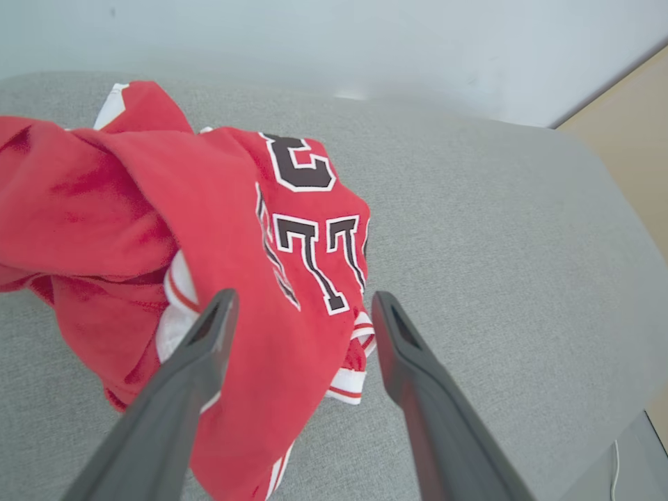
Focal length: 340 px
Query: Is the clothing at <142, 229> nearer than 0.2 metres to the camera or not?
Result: yes
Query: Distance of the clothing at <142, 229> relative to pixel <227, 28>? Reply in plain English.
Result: The straight-line distance between pixel <227, 28> and the clothing at <142, 229> is 0.505 metres.
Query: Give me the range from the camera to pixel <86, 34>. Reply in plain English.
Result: Pixel <86, 34> appears at a camera distance of 0.451 metres.
